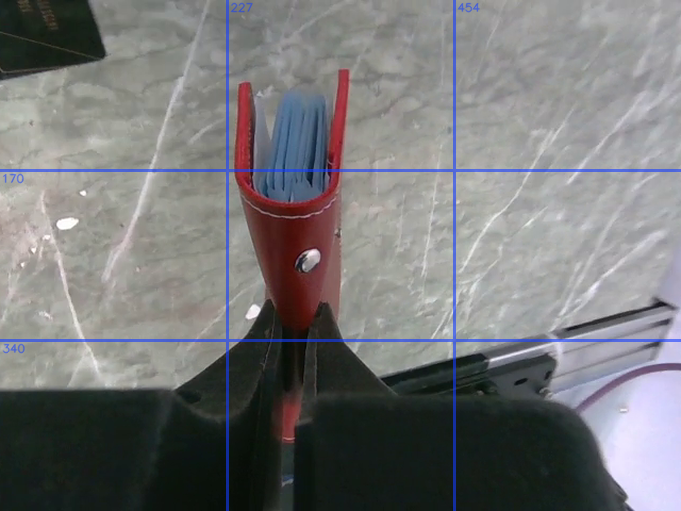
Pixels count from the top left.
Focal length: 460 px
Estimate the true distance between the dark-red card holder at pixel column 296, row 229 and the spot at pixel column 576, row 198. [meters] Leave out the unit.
0.321
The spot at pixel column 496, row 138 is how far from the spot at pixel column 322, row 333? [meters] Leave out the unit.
0.226
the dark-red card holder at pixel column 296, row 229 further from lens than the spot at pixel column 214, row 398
yes
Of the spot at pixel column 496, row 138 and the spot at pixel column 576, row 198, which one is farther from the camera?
spot at pixel column 576, row 198
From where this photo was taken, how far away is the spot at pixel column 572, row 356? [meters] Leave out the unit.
0.456
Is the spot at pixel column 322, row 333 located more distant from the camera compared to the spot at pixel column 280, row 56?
no
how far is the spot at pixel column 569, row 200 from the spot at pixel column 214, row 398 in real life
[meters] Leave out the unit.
0.345
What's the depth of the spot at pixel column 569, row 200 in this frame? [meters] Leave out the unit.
0.352
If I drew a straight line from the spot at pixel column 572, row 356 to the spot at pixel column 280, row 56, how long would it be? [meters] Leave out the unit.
0.399
